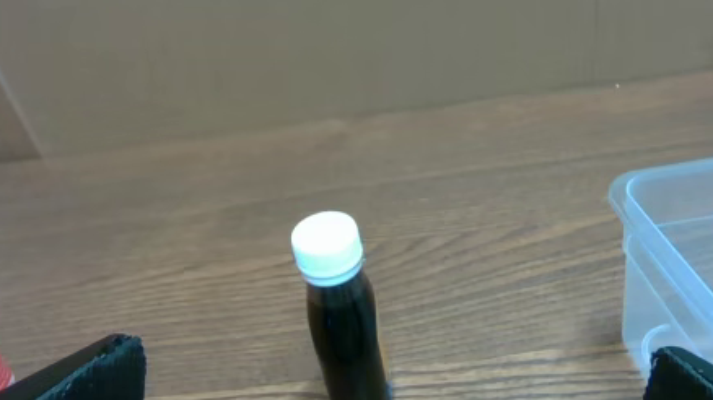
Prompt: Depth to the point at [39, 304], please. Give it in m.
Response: about 0.415 meters

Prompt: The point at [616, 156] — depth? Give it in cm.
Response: about 45.2 centimeters

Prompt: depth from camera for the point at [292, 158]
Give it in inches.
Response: about 21.8 inches

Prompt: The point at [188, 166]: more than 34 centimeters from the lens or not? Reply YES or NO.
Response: YES

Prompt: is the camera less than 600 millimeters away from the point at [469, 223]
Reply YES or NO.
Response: YES

